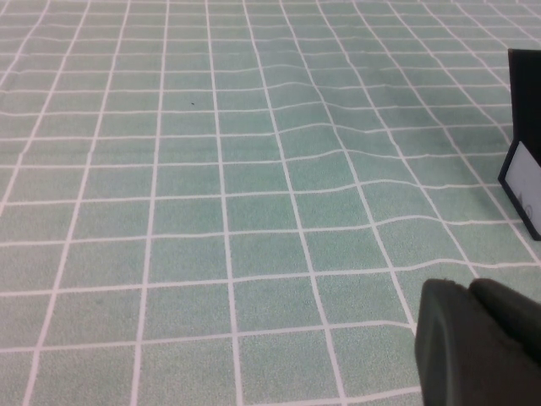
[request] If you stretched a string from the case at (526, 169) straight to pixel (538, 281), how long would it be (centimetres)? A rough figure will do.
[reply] 7cm
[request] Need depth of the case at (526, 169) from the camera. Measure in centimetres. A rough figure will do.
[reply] 33cm
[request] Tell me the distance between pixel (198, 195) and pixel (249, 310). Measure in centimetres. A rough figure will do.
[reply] 11cm
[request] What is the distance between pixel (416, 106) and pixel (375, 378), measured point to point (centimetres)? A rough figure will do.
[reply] 28cm
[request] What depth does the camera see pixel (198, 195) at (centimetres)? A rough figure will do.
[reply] 36cm
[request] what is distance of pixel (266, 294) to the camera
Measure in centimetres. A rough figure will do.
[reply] 29cm
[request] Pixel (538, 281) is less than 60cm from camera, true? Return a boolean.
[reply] True
